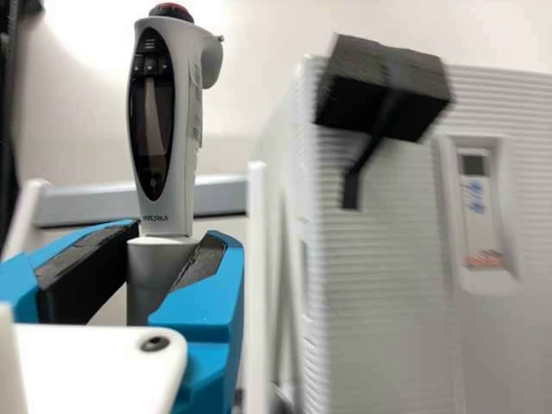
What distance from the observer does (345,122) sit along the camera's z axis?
1.102ft

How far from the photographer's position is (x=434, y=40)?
113.7 centimetres

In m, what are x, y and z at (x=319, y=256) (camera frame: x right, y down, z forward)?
(0.039, 0.044, 0.334)

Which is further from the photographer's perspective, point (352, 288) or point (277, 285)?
point (277, 285)

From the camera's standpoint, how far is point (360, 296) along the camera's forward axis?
1.088 feet

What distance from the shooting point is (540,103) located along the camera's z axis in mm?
382

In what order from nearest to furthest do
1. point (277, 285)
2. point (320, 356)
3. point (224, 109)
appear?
point (320, 356) → point (277, 285) → point (224, 109)

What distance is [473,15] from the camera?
113.2 centimetres

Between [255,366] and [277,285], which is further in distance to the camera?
[277,285]

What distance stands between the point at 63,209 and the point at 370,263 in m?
0.34

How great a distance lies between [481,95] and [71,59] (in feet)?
4.26

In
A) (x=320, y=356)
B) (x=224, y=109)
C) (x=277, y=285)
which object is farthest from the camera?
(x=224, y=109)

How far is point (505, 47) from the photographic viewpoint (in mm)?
1109

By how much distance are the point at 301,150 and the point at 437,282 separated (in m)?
0.17

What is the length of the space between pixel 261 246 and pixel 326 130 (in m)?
0.13

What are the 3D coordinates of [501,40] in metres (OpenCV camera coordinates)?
(0.659, -0.490, 1.113)

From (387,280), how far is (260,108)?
0.92 m

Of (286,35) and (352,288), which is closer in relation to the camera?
(352,288)

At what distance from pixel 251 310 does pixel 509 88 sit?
13.26 inches

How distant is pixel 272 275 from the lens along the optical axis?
0.44 meters

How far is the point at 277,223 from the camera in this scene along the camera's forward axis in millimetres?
457

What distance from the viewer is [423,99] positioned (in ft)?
0.97

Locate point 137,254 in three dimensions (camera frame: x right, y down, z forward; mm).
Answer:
(-45, 15, 124)
